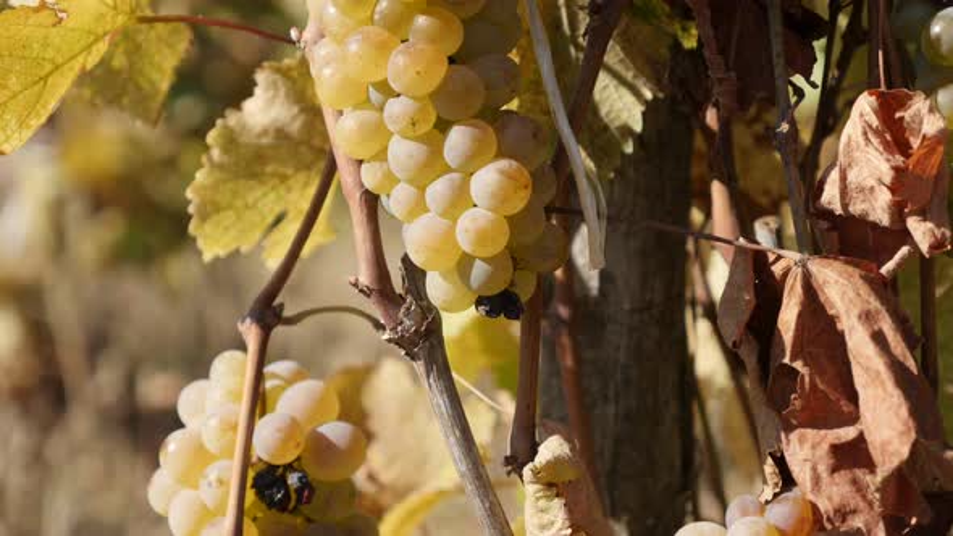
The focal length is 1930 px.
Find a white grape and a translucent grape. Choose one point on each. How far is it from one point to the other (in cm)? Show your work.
White grape: pixel (333, 451), depth ≈ 47.4 cm
Translucent grape: pixel (309, 402), depth ≈ 47.7 cm
Offset across the image ≈ 1.3 cm
Depth offset = 47.7 - 47.4 = 0.3 cm
Total distance = √(offset across the image² + depth offset²) = √(1.3² + 0.3²) = 1.3 cm
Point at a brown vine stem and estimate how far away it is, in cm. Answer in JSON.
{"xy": [212, 25], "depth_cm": 48.2}
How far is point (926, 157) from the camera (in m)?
0.41
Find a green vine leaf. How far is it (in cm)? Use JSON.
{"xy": [262, 168], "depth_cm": 53.8}
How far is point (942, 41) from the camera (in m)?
0.43
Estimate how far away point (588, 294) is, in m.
0.55
